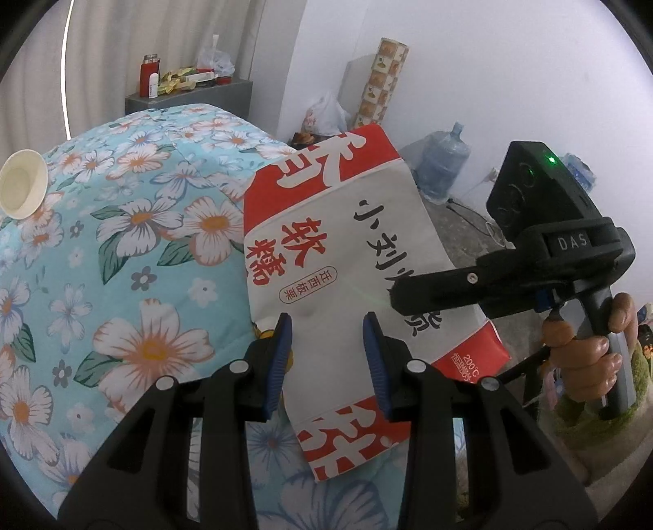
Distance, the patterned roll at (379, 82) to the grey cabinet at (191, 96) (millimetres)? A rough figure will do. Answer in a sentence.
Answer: A straight line from the patterned roll at (379, 82) to the grey cabinet at (191, 96) would be 978 millimeters long.
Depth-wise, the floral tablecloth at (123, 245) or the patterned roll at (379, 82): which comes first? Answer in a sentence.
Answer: Of the floral tablecloth at (123, 245) and the patterned roll at (379, 82), the camera is closer to the floral tablecloth.
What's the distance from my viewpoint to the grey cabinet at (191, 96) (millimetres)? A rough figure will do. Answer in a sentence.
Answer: The camera is separated from the grey cabinet at (191, 96) by 711 millimeters.
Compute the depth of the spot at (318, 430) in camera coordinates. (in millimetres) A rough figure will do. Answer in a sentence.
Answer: Along the camera's viewing axis, the spot at (318, 430) is 96 millimeters out.
